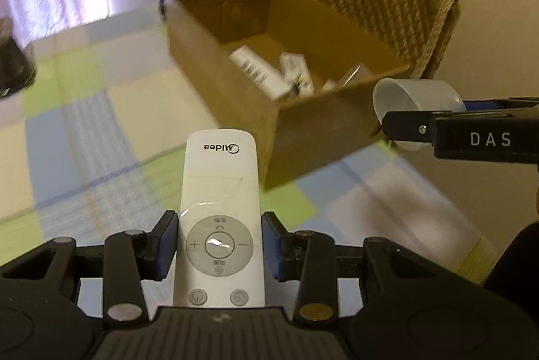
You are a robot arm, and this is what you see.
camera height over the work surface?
About 12.2 inches.

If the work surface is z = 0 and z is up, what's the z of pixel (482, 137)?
About 9.3 inches.

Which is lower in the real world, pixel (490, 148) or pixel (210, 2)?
Pixel (210, 2).

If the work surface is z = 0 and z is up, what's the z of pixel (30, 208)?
About 0.0 inches.

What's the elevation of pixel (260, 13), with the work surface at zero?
About 2.1 inches.

